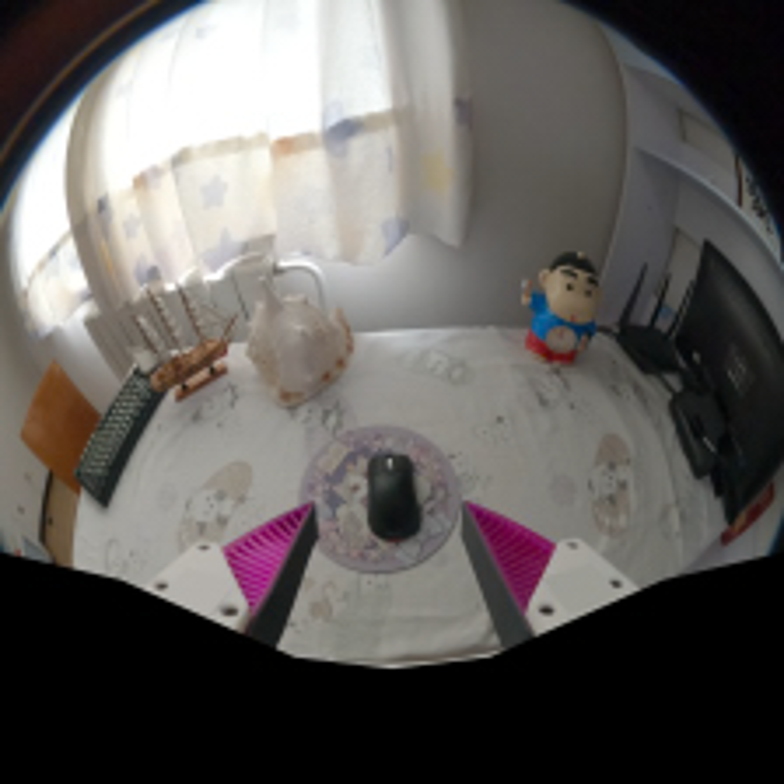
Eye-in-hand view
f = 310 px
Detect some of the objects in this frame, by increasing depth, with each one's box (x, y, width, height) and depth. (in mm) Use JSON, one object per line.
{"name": "black computer mouse", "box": [368, 455, 52, 87], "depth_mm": 358}
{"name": "round purple mouse pad", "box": [301, 427, 161, 147], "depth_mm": 420}
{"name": "cartoon boy figurine", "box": [522, 252, 76, 112], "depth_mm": 449}
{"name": "wooden model ship", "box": [133, 287, 105, 112], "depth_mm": 476}

